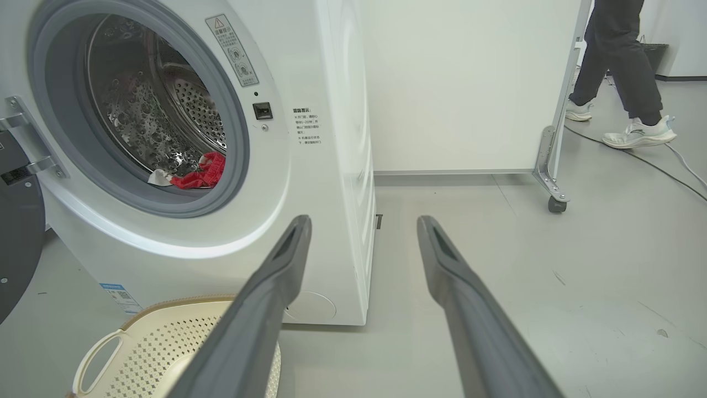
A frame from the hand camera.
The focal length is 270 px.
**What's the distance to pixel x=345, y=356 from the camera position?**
Close to 53.4 cm.

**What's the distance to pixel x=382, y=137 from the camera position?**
Close to 91.0 cm.

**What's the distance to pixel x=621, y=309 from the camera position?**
Close to 55.1 cm.

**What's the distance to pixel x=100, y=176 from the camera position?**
Close to 42.4 cm.

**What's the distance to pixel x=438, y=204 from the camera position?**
Close to 93.2 cm.

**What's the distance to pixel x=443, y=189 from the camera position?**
Close to 101.0 cm.

